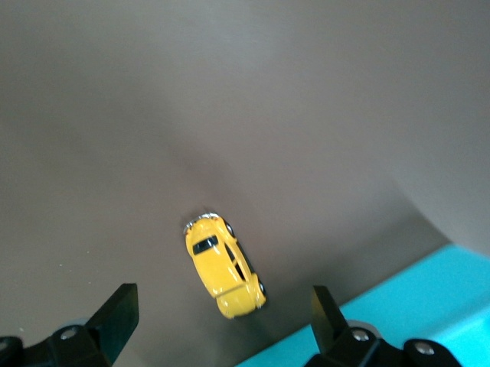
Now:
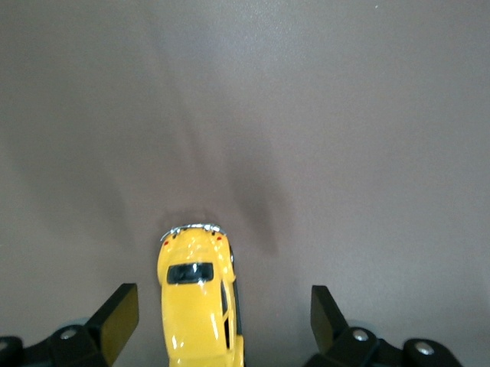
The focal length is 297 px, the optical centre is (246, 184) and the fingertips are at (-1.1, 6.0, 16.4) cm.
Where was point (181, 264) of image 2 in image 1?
[199, 242]
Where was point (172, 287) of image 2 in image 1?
[198, 256]
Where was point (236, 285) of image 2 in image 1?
[239, 243]
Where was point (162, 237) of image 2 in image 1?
[184, 231]
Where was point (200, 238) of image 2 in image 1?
[205, 224]
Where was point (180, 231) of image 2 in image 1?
[192, 224]
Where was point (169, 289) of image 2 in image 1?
[196, 258]
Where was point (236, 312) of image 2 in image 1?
[244, 258]
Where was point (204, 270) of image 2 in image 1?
[213, 240]
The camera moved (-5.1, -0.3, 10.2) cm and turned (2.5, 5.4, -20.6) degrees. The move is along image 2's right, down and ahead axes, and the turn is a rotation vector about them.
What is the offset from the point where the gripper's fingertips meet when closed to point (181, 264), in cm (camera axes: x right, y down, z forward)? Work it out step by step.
Same point in image 1: (199, 242)
Lens distortion: small
With the camera's turn undone = (199, 242) rotated by (-2.5, -5.4, 20.6) degrees = (149, 231)
Parallax in y = 231 − 264 = -33 px
Pixels from centre = 231 − 184 = 47 px
Depth = (focal length × move down − pixels from centre × move ahead) / parallax = (297 × (-0.3) − 47 × 10.2) / (-33) = (-89.1 − 479.4) / (-33) = -568.5 / (-33) = 17.2 cm
Right of the camera = (x − centre x) × depth / focal length = (181 − 246) × 17.2 / 297 = -3.8 cm
Down from the camera = (y − centre y) × depth / focal length = (264 − 184) × 17.2 / 297 = 4.6 cm
Offset = (right, down, depth) − fingertips = (-3.8, 4.6, 17.2) − (-1.1, 6.0, 16.4) = (-2.7, -1.4, 0.8) cm
Between the fingers? maybe
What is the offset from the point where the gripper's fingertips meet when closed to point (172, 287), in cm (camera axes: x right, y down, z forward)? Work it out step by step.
Same point in image 1: (198, 256)
Lens distortion: small
With the camera's turn undone = (198, 256) rotated by (-2.5, -5.4, 20.6) degrees = (143, 244)
Parallax in y = 244 − 287 = -43 px
Pixels from centre = 244 − 184 = 60 px
Depth = (focal length × move down − pixels from centre × move ahead) / parallax = (297 × (-0.3) − 60 × 10.2) / (-43) = (-89.1 − 612) / (-43) = -701.1 / (-43) = 16.3 cm
Right of the camera = (x − centre x) × depth / focal length = (172 − 246) × 16.3 / 297 = -4.1 cm
Down from the camera = (y − centre y) × depth / focal length = (287 − 184) × 16.3 / 297 = 5.7 cm
Offset = (right, down, depth) − fingertips = (-4.1, 5.7, 16.3) − (-1.1, 6.0, 16.4) = (-3.0, -0.3, -0.1) cm
Between the fingers? maybe
